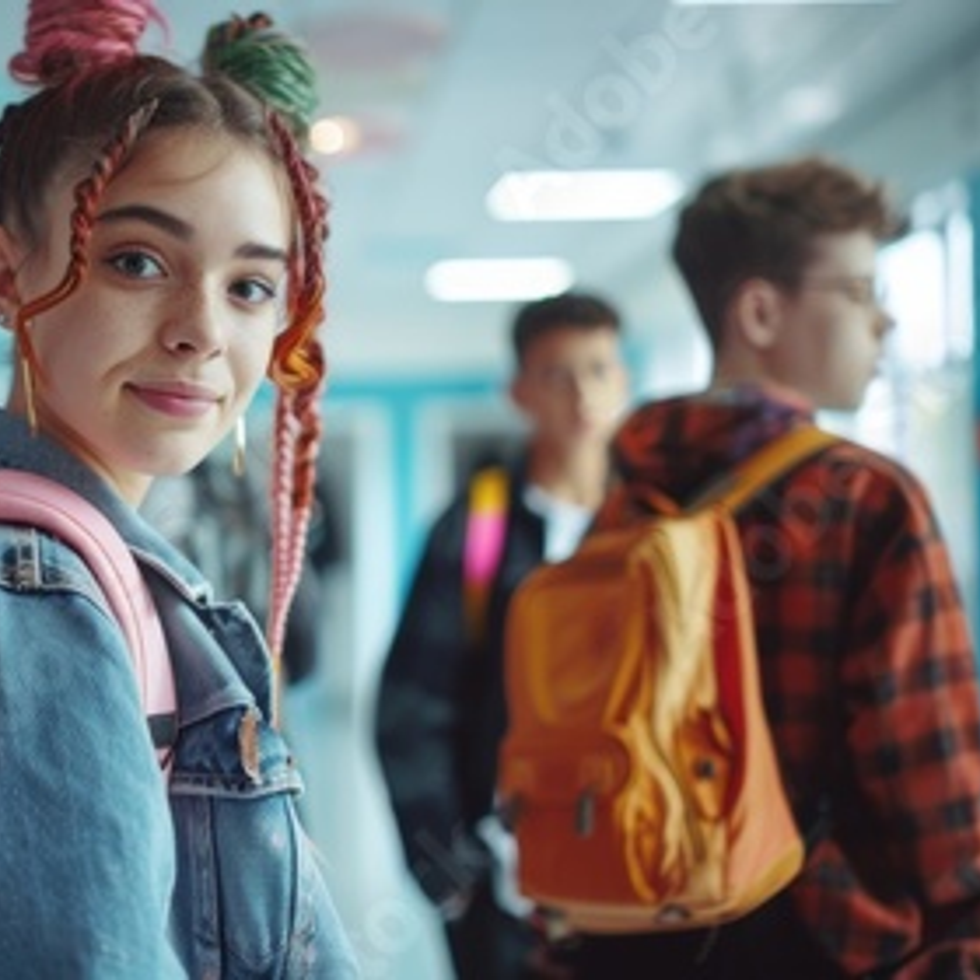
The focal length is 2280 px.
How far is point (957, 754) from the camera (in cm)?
204.7
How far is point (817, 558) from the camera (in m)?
2.125
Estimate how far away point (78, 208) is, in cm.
161.1
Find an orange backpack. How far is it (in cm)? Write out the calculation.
Location: (649, 722)
Edges: (628, 932), (670, 505)
Size in pixels = sqrt((670 - 628)**2 + (932 - 505)**2) = 429 px
Actual size ~ 39.8 cm
Depth = focal length * actual size / size in pixels = 2280 * 39.8 / 429 = 211.5 cm
